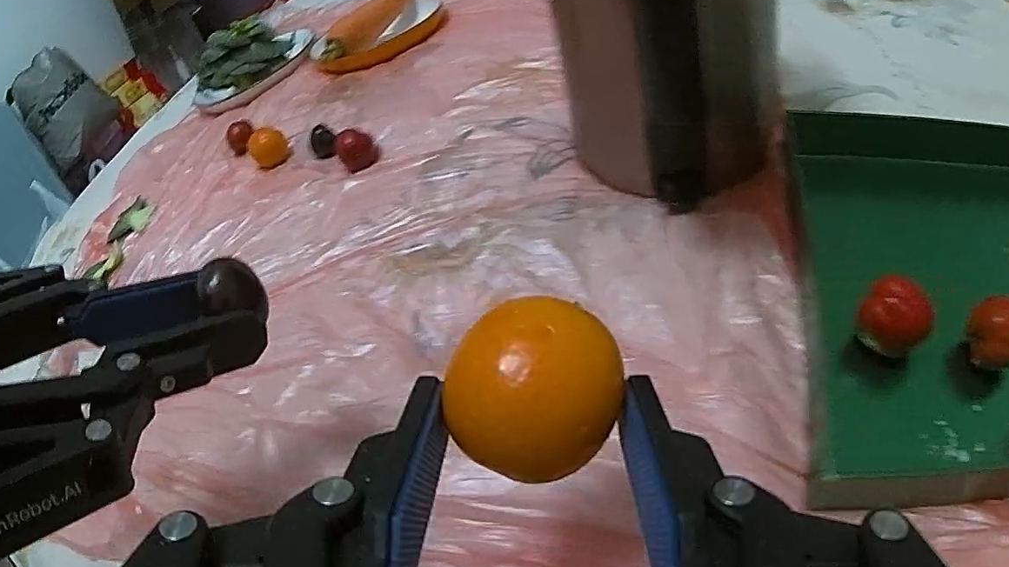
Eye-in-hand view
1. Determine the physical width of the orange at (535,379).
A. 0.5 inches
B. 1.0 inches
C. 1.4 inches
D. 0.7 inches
C
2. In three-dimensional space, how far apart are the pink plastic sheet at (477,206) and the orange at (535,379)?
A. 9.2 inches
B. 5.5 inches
A
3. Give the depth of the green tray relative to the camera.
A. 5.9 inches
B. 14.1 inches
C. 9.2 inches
C
